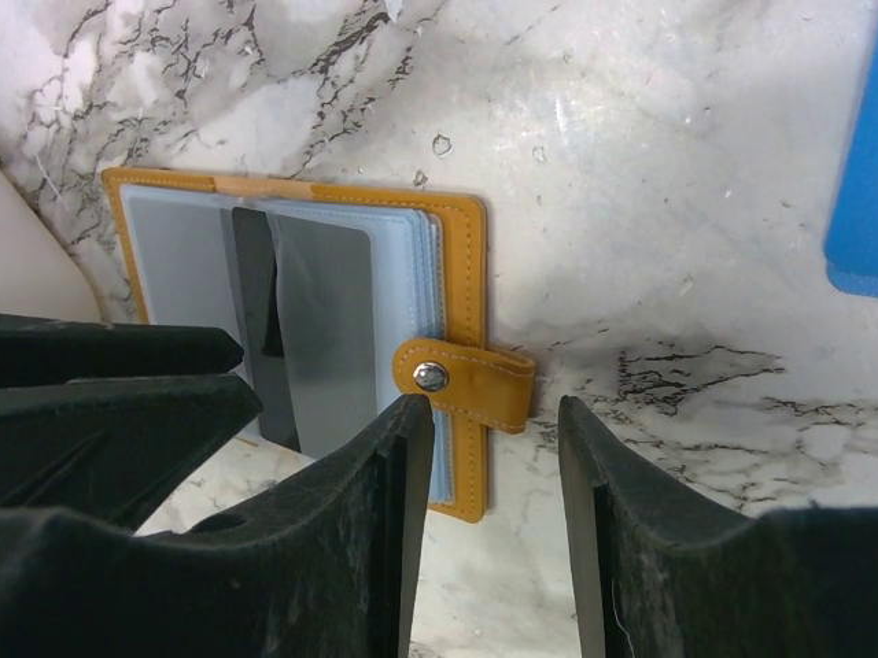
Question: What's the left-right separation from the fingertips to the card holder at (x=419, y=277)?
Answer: It's 2.1 cm to the left.

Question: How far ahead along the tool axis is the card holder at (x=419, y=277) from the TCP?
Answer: 3.6 cm from the fingertips.

